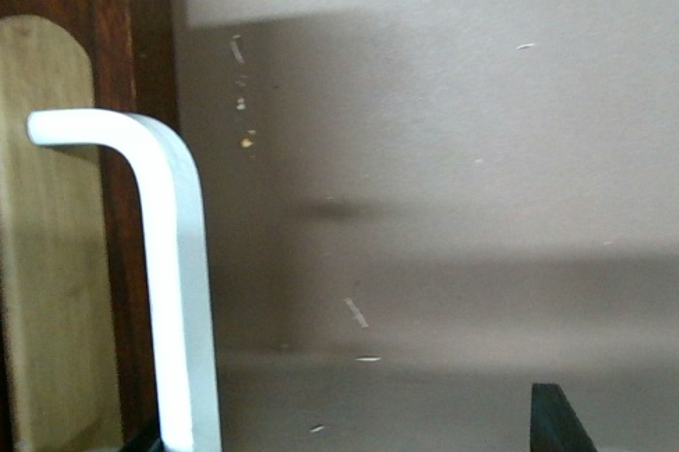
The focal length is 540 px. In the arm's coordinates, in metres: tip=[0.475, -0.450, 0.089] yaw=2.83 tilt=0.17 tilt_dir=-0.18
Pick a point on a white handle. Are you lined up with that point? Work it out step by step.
White handle: pixel (181, 270)
Where the gripper would land: (420, 299)
Gap right in the image ≈ -0.027 m
Gap up in the image ≈ 0.052 m
Image right, in the arm's axes = (cos(yaw), sin(yaw)) = (cos(2.83), sin(2.83)) = (-0.952, 0.307)
Image up, in the arm's axes = (-sin(yaw), cos(yaw)) = (-0.307, -0.952)
Move = gap right × image right + gap up × image up = -0.027 × (-0.952, 0.307) + 0.052 × (-0.307, -0.952) = (0.010, -0.058) m
Goal = tip + move = (0.475, -0.450) + (0.010, -0.058) = (0.485, -0.508) m
Length of the move = √(0.010² + (-0.058)²) = 0.059 m
Lined up (within 0.02 m)? 0.059 ≥ 0.02, so no
